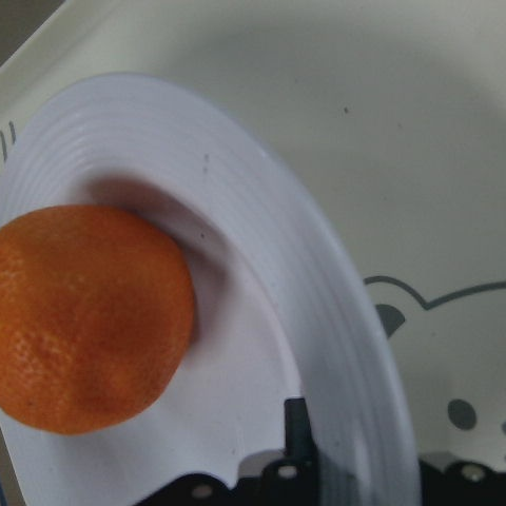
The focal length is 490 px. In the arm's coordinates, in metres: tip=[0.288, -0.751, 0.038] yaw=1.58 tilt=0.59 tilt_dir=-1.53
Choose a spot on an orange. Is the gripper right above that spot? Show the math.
Orange: pixel (80, 292)
Going straight down, the gripper lands at: (354, 402)
Offset right in the picture ≈ -0.043 m
Offset up in the picture ≈ 0.052 m
Picture right, in the arm's axes = (cos(yaw), sin(yaw)) = (cos(1.58), sin(1.58)) = (-0.009, 1.000)
Picture up, in the arm's axes = (-sin(yaw), cos(yaw)) = (-1.000, -0.009)
Move = offset right × picture right + offset up × picture up = -0.043 × (-0.009, 1.000) + 0.052 × (-1.000, -0.009) = (-0.052, -0.043) m
Goal = tip + move = (0.288, -0.751) + (-0.052, -0.043) = (0.236, -0.794) m
Distance to move = √((-0.052)² + (-0.043)²) = 0.067 m
Lined up (within 0.02 m)? 0.067 ≥ 0.02, so no
